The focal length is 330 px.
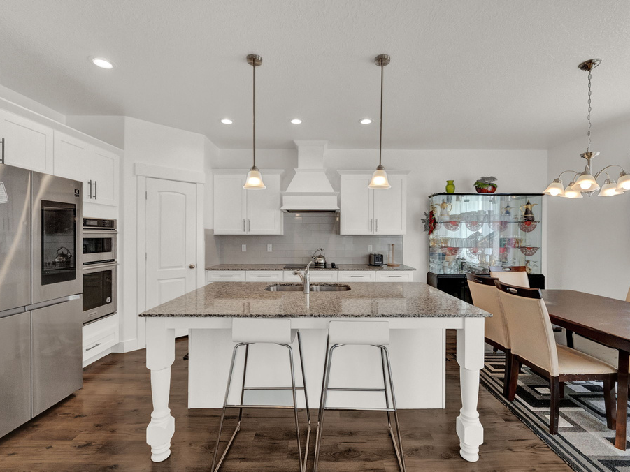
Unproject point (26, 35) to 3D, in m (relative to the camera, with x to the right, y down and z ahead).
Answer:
(-1.89, -1.32, 2.19)

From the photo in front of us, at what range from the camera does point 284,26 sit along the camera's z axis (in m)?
2.06

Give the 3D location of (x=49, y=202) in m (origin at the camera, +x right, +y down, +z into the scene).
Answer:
(-1.89, -0.24, 2.38)

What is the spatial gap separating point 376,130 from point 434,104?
931 mm

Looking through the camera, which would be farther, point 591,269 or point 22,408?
point 591,269

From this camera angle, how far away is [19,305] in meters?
2.15

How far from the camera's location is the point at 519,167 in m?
4.94

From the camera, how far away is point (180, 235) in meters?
4.08

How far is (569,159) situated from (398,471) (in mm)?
4688

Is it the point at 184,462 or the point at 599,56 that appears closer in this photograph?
the point at 184,462

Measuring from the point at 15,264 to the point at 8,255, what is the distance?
0.08 meters

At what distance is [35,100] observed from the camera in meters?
3.26

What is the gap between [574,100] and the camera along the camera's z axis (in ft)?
10.2

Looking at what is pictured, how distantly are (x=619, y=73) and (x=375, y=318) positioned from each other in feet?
9.23

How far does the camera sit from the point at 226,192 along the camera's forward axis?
15.3 ft

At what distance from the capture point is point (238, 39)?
2.20 meters

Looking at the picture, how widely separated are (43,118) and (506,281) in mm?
4565

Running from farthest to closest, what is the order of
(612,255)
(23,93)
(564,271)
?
1. (564,271)
2. (612,255)
3. (23,93)

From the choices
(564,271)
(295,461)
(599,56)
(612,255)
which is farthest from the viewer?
(564,271)

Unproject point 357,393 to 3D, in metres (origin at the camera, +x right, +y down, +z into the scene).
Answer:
(0.30, 1.12, 2.33)

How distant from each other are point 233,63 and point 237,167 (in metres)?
2.59

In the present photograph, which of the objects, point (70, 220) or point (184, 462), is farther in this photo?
point (70, 220)

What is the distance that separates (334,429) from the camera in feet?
7.09
